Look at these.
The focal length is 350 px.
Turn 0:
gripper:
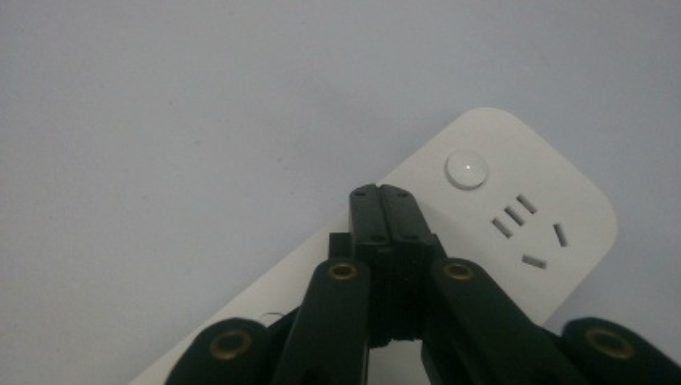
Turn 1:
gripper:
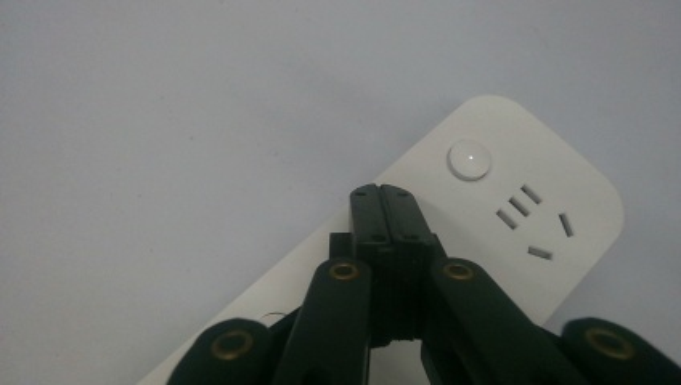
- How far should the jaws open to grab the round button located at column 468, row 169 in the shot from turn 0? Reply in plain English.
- A grasp on the round button located at column 468, row 169 in the shot from turn 0 requires a jaw opening of about 1.5 centimeters.
